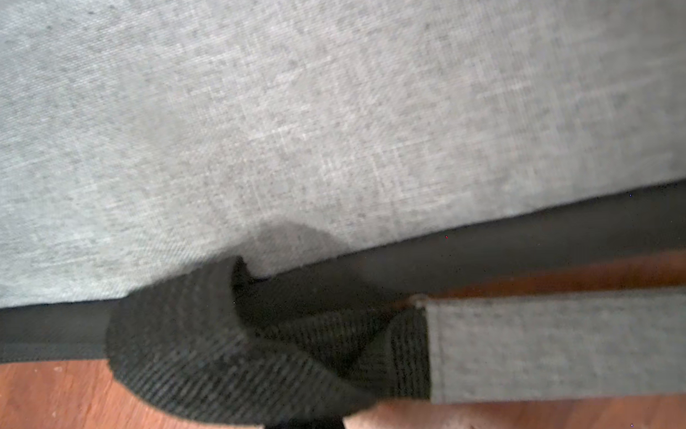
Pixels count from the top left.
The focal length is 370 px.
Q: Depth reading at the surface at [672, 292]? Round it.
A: 8 centimetres
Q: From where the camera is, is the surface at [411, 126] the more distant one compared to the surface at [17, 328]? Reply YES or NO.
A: NO
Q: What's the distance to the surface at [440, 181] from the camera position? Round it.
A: 8 centimetres
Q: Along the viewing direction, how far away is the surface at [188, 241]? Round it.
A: 9 centimetres
